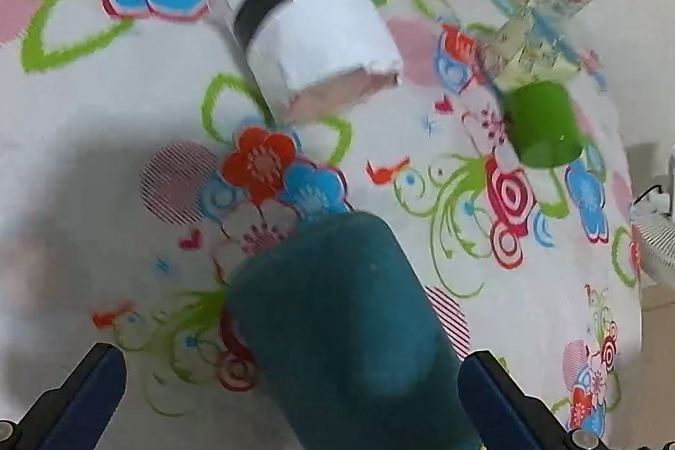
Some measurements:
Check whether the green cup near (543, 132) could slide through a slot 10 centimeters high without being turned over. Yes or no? yes
